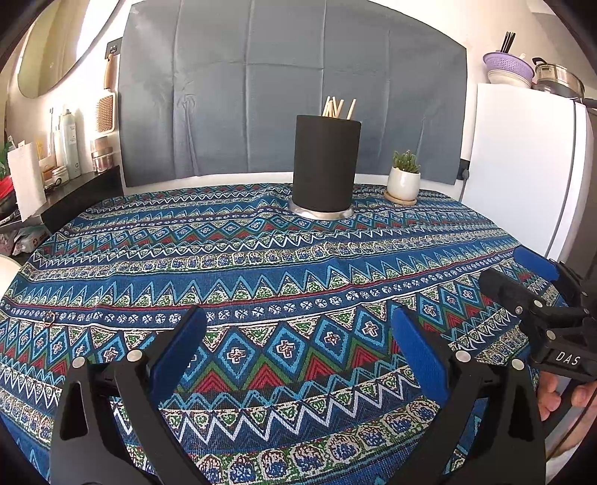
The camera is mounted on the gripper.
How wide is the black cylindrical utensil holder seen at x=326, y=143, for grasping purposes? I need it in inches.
I'd say 3.9 in.

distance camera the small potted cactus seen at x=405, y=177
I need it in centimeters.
45.5 cm, roughly.

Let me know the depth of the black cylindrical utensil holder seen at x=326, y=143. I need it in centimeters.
I'd say 31.7 cm.

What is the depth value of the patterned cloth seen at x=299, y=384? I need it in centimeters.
Its depth is about 13.2 cm.

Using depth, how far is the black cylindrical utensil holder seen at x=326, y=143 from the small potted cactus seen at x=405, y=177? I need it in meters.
Looks like 0.239 m.

